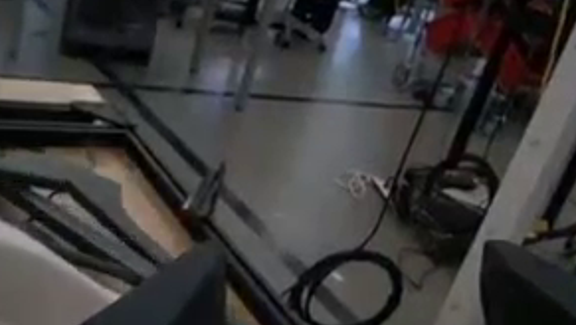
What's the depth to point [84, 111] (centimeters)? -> Roughly 77.2 cm.
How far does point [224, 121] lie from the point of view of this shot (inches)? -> 120.6 in, roughly.
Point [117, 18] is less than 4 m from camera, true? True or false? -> true
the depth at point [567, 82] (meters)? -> About 0.466 m from the camera.
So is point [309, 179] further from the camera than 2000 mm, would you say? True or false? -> true
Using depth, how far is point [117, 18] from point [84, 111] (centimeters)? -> Around 269.2 cm, point to point.
